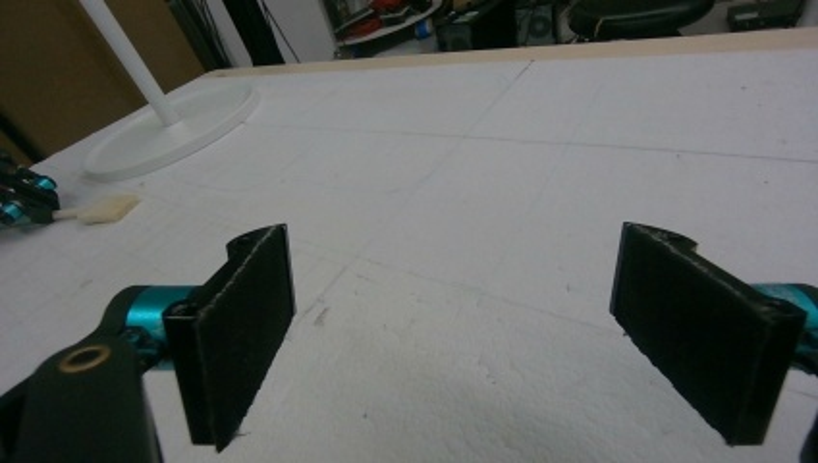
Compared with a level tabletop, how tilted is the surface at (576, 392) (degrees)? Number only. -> 0
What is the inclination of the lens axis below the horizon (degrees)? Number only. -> 38
